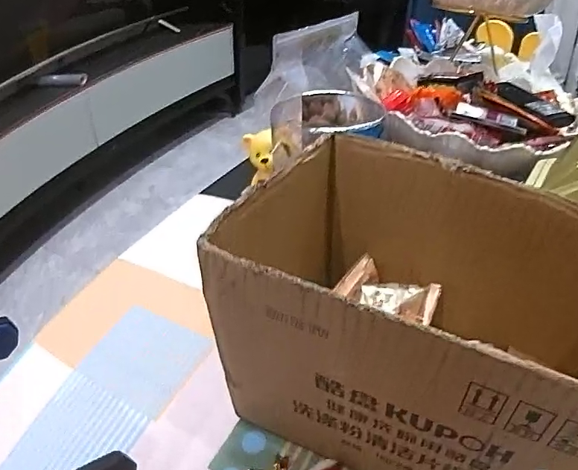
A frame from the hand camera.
In this photo, of the point at (503, 153) and the point at (127, 51), the more distant one is the point at (127, 51).
In camera coordinates, the point at (164, 84) has a depth of 145.1 cm.
Along the camera's viewing axis, the point at (537, 226) is 25.6 cm out.
Measured from the camera, the point at (558, 145) is 40.8 cm away.
The range offset of the point at (380, 186) beyond the point at (296, 343) is 10.0 cm.
